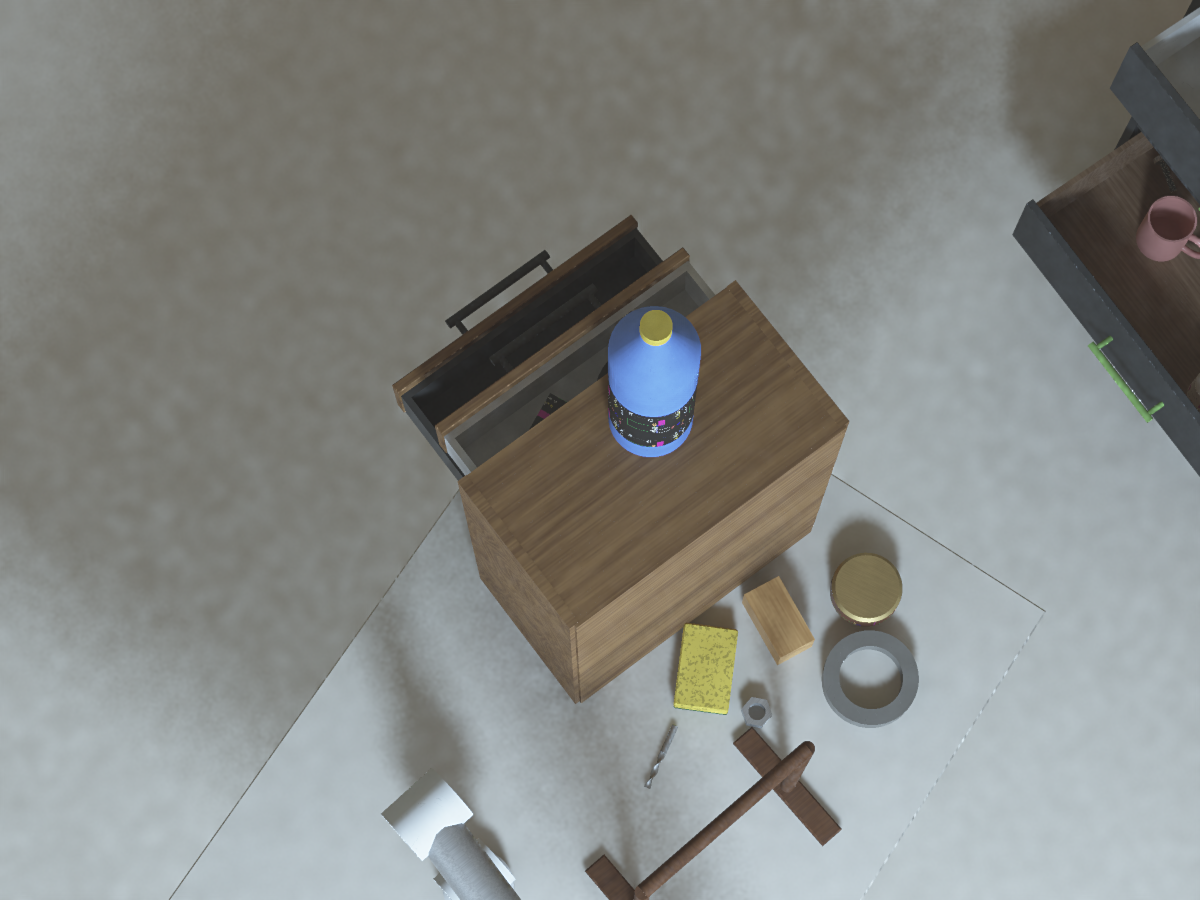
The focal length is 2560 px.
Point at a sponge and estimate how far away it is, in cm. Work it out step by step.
Pixel: (705, 668)
Edges: (700, 711), (711, 626)
Size in pixels = √((711 - 700)² + (711 - 626)²) = 86 px
Real size ≈ 10.3 cm
Depth = focal length × real size / size in pixels = 2560 × 10.3 / 86 = 306.6 cm
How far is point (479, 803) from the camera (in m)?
3.02
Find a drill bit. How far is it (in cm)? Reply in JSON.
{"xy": [662, 754], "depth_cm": 303.3}
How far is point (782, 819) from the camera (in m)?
3.02
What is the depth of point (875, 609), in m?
3.05
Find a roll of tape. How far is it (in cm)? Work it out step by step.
Pixel: (892, 652)
Edges: (836, 713), (903, 645)
Size in pixels = √((903 - 836)² + (713 - 645)²) = 95 px
Real size ≈ 11.5 cm
Depth = focal length × real size / size in pixels = 2560 × 11.5 / 95 = 309.9 cm
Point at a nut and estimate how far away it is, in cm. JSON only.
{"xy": [759, 703], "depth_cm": 303.7}
